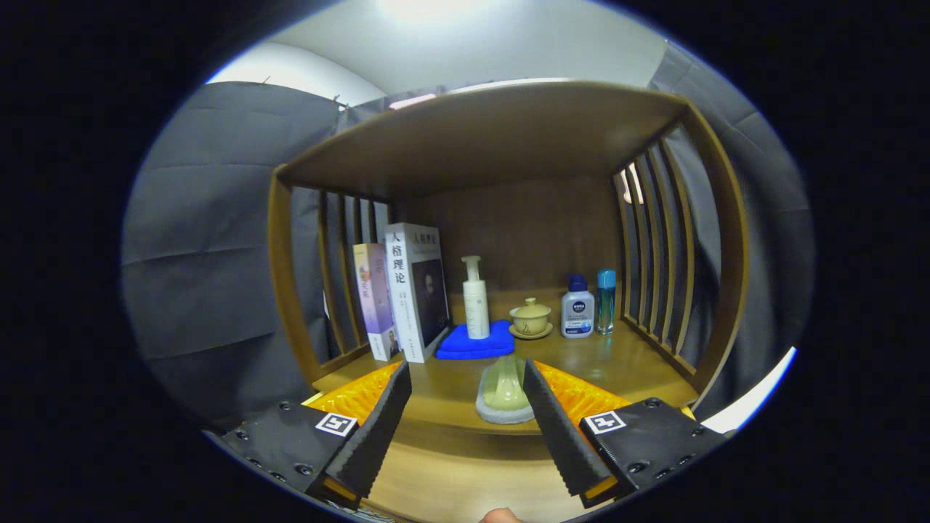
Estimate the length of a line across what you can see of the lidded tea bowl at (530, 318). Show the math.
Real size: about 7.1 cm
Opposite edges: (511, 318), (548, 318)
Apparent size = 548 - 511 = 37 px
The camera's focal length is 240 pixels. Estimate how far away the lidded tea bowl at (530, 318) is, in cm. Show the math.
Distance from the camera = focal length * real size / apparent size = 240 * 7.1 / 37 = 46.1 cm
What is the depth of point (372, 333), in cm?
38.1
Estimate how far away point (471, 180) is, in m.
0.463
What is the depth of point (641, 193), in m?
0.296
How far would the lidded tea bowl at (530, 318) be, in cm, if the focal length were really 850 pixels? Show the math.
Distance from the camera = focal length * real size / apparent size = 850 * 7.1 / 37 = 163.1 cm
